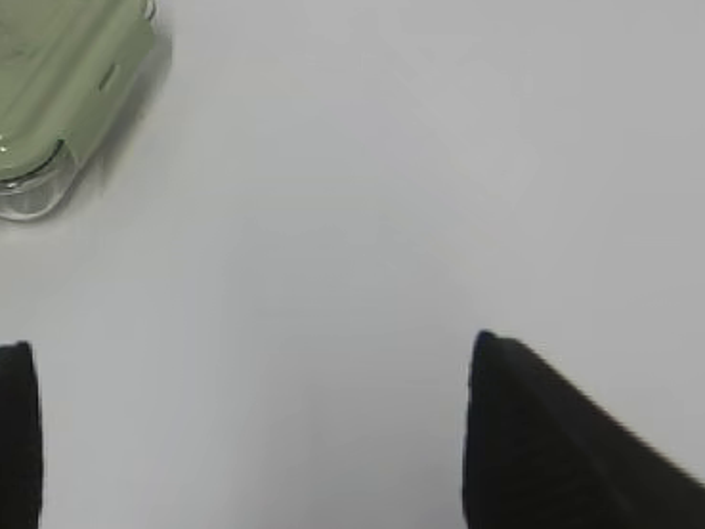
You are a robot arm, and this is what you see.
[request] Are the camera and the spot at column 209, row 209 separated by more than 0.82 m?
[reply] No
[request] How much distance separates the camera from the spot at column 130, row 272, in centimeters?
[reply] 41.6 cm
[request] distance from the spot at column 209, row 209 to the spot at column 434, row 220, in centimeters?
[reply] 10.5 cm
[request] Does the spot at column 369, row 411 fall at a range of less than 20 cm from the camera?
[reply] No
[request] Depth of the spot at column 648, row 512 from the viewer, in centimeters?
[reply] 8.4 cm
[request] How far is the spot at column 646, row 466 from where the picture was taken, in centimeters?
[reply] 9.2 cm
